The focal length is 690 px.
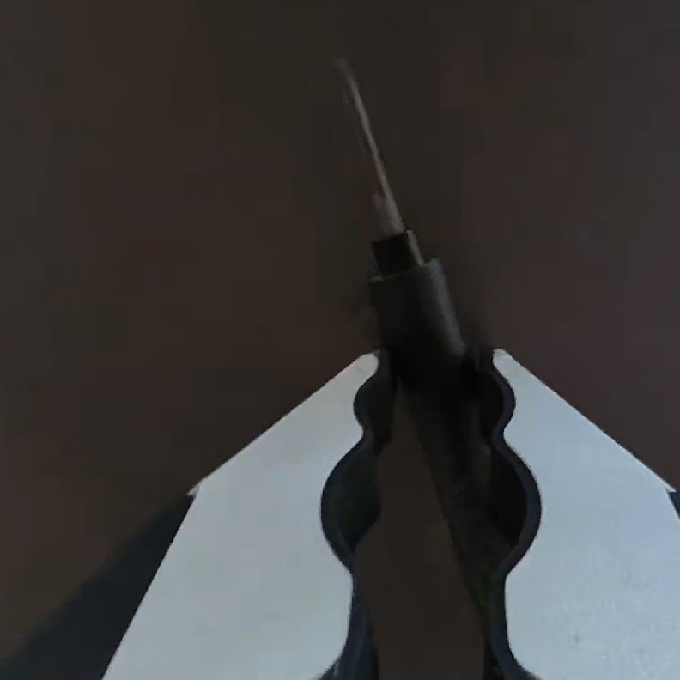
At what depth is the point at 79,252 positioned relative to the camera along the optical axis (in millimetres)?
154

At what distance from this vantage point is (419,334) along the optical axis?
5.51 inches

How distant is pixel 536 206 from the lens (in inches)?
5.78

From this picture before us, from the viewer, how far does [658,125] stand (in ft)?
0.467

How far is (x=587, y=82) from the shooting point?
142 millimetres

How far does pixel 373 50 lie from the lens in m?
0.144

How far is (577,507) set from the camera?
0.086 metres

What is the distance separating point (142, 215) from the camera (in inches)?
5.98

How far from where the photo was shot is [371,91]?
0.476ft
